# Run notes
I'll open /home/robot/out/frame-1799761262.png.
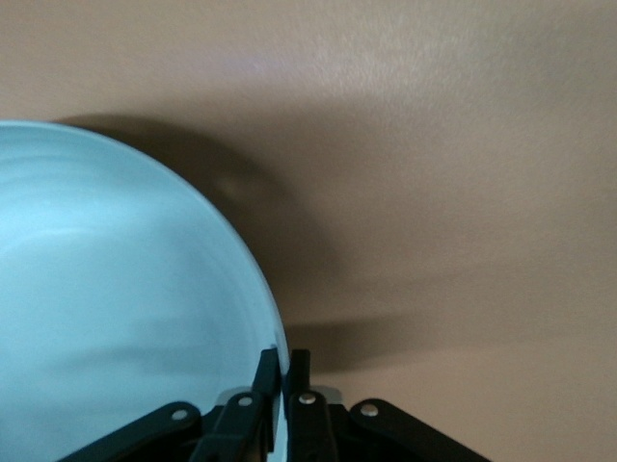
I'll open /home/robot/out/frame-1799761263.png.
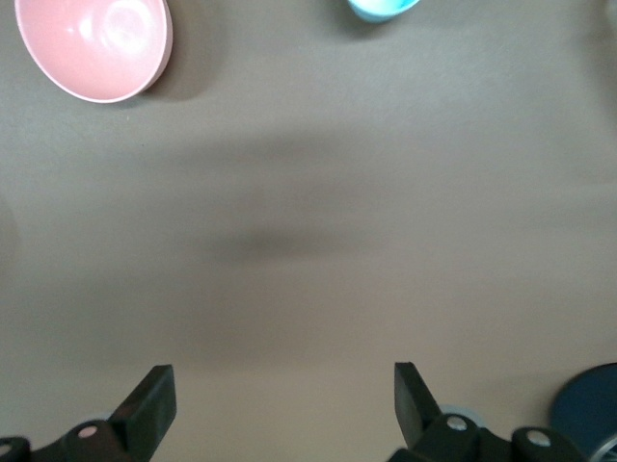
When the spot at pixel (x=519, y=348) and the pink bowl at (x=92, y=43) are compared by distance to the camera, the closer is the pink bowl at (x=92, y=43).
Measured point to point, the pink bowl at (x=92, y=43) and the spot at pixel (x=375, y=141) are 297 millimetres apart.
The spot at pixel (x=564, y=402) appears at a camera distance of 447 millimetres.
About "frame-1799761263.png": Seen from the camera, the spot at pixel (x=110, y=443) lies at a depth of 97 millimetres.
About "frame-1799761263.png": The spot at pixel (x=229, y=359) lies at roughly 487 millimetres from the camera.
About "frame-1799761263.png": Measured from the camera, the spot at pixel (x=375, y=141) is 384 millimetres away.
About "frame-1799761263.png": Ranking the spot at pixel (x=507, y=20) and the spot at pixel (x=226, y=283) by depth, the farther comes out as the spot at pixel (x=226, y=283).
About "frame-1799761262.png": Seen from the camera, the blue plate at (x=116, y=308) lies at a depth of 166 millimetres.
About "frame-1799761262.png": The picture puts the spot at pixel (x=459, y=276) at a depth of 161 millimetres.
